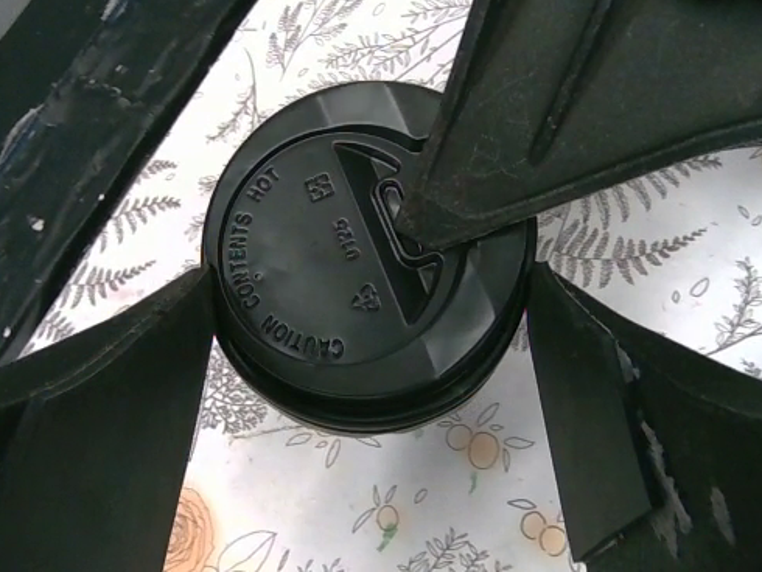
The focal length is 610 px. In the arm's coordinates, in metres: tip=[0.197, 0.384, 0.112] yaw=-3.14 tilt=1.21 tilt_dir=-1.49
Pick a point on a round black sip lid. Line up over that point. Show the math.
Round black sip lid: at (366, 331)
Going straight down, the gripper lands at: (372, 284)
Offset right in the picture ~ -0.001 m
Offset up in the picture ~ -0.012 m
Picture right, in the arm's axes = (cos(yaw), sin(yaw)) = (cos(-3.14), sin(-3.14)) = (-1.000, -0.002)
Picture up, in the arm's axes = (-sin(yaw), cos(yaw)) = (0.002, -1.000)
Move = offset right * picture right + offset up * picture up = -0.001 * (-1.000, -0.002) + (-0.012) * (0.002, -1.000) = (0.001, 0.012) m
New position = tip + move = (0.197, 0.384) + (0.001, 0.012) = (0.198, 0.396) m
Length of the move = sqrt(0.001**2 + 0.012**2) = 0.012 m
Lined up to begin with (within 0.02 m)? 0.012 < 0.02, so yes
